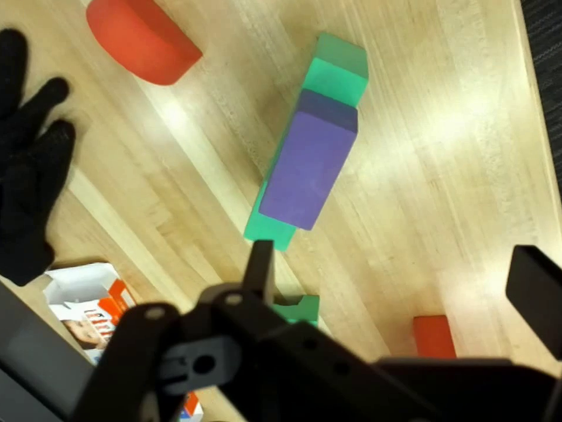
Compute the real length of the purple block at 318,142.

0.083 meters

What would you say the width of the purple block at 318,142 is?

0.037 meters

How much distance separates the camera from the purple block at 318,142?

0.247 meters

